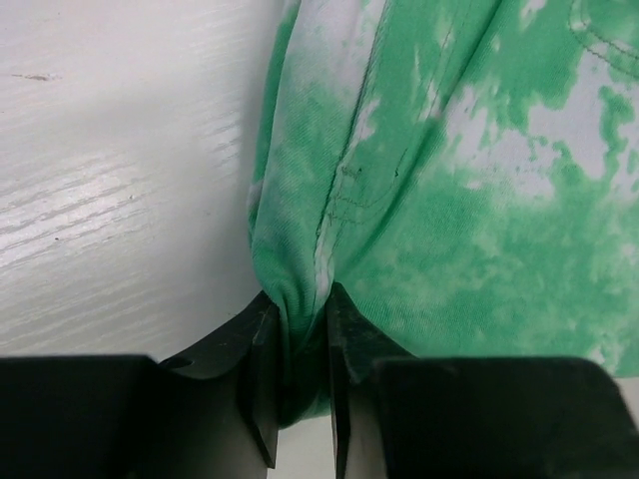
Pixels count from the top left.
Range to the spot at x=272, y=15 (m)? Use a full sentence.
In camera coordinates, the spot at x=272, y=15 has a depth of 0.143m.

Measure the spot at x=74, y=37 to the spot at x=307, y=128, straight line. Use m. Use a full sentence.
The distance separating the spot at x=74, y=37 and the spot at x=307, y=128 is roughly 0.081m.

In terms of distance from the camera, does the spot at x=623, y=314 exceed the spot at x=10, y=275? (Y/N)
Y

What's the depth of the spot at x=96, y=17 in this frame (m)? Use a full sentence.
The estimated depth of the spot at x=96, y=17 from the camera is 0.127m.

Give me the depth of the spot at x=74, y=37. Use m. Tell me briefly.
The spot at x=74, y=37 appears at a camera distance of 0.126m.

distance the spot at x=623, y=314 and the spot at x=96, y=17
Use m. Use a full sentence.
The actual distance between the spot at x=623, y=314 and the spot at x=96, y=17 is close to 0.243m.

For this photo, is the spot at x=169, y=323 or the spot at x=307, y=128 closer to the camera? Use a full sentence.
Between the spot at x=169, y=323 and the spot at x=307, y=128, the one that comes first in depth is the spot at x=307, y=128.

